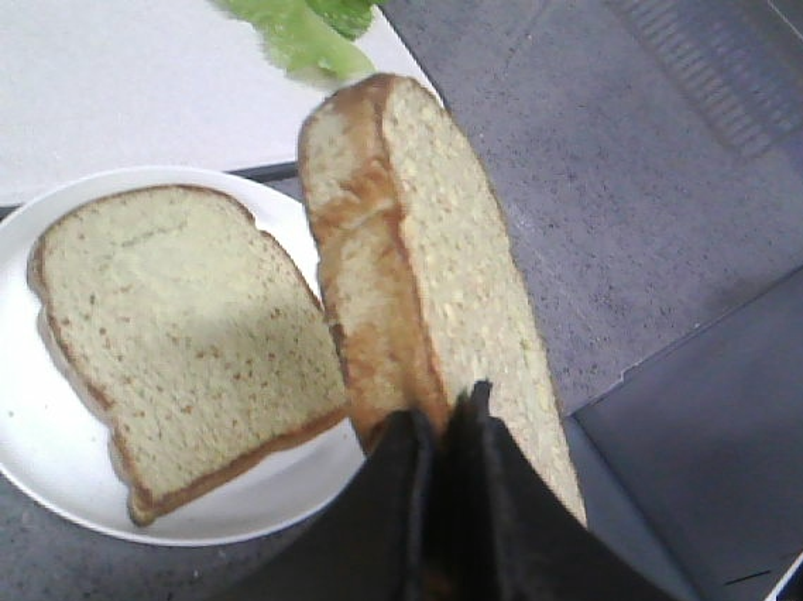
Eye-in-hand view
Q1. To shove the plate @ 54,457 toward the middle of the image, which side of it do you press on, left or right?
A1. left

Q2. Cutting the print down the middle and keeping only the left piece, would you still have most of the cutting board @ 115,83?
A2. yes

